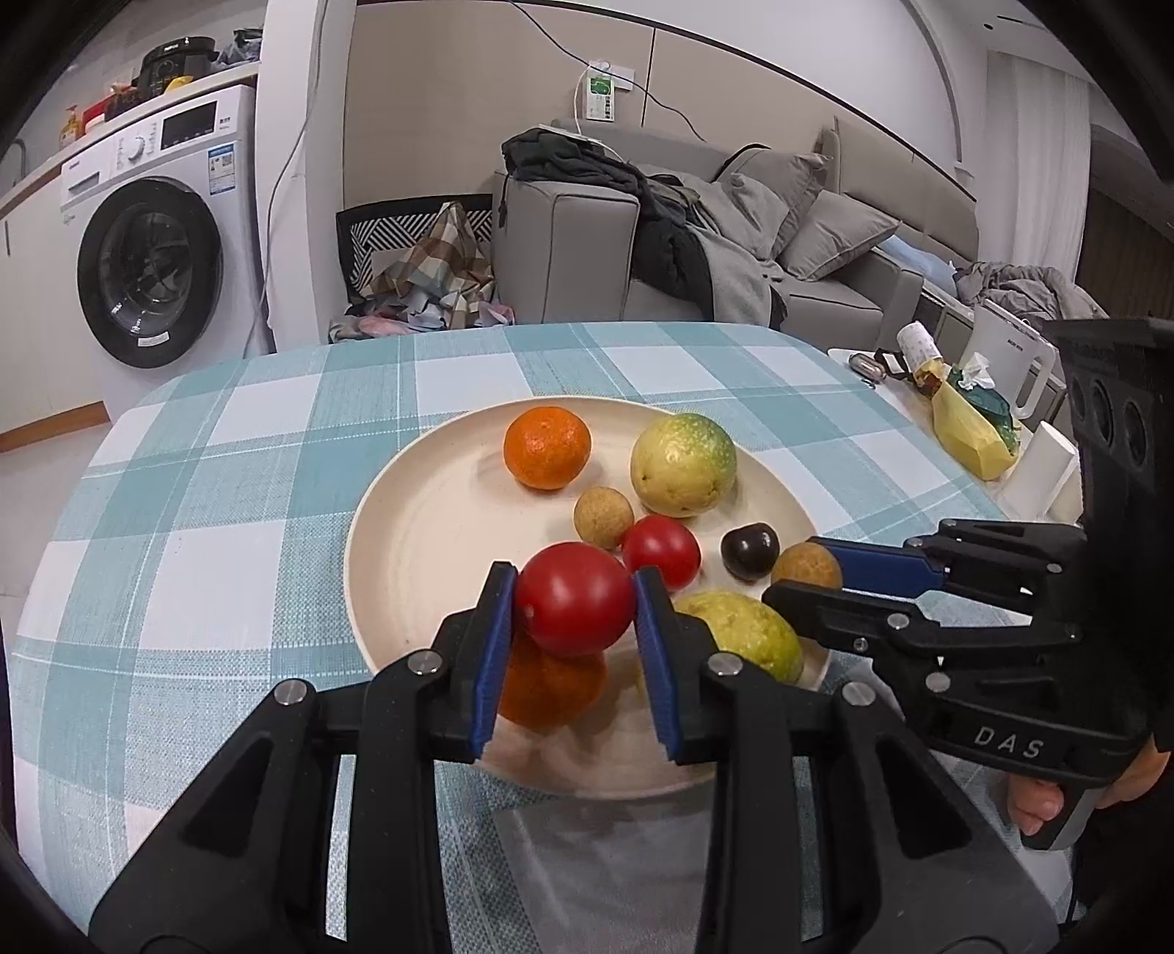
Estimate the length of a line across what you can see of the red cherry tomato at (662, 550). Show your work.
Physical span: about 3.1 cm
Endpoints: (626, 532), (698, 568)
Apparent span = sqrt((698 - 626)^2 + (568 - 532)^2) = 80 px
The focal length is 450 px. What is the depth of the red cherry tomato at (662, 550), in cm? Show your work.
Depth = focal length * physical span / apparent span = 450 * 3.1 / 80 = 17.4 cm
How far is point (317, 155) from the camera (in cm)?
77.1
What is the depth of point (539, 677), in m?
0.110
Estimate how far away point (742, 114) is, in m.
1.283
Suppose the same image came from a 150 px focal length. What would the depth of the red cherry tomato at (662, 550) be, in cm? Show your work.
Depth = focal length * physical span / apparent span = 150 * 3.1 / 80 = 5.8 cm
